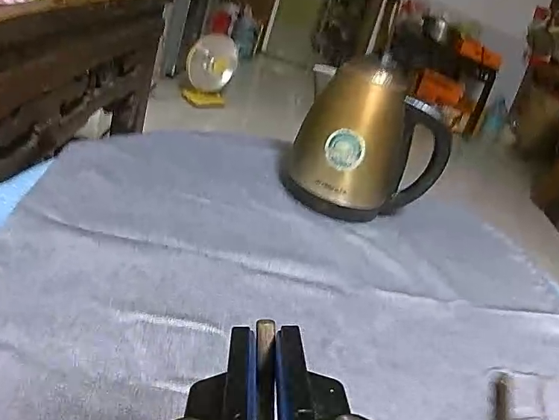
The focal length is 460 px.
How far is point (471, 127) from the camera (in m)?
4.041
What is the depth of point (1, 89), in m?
0.418
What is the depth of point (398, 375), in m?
0.398
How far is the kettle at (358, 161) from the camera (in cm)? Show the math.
True size: about 20.1 cm
Edge pixels: (319, 211), (410, 96)
Apparent size = sqrt((410 - 319)^2 + (211 - 96)^2) = 147 px
Depth = focal length * true size / apparent size = 460 * 20.1 / 147 = 62.9 cm
